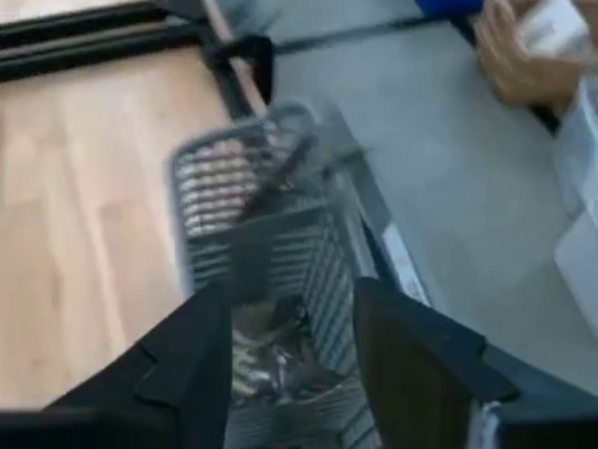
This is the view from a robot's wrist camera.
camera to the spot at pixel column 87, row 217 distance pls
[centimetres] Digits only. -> 44.4
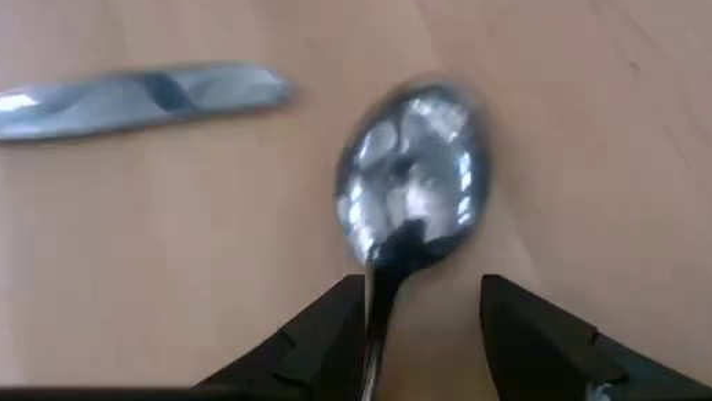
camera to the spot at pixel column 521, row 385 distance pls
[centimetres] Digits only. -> 8.0
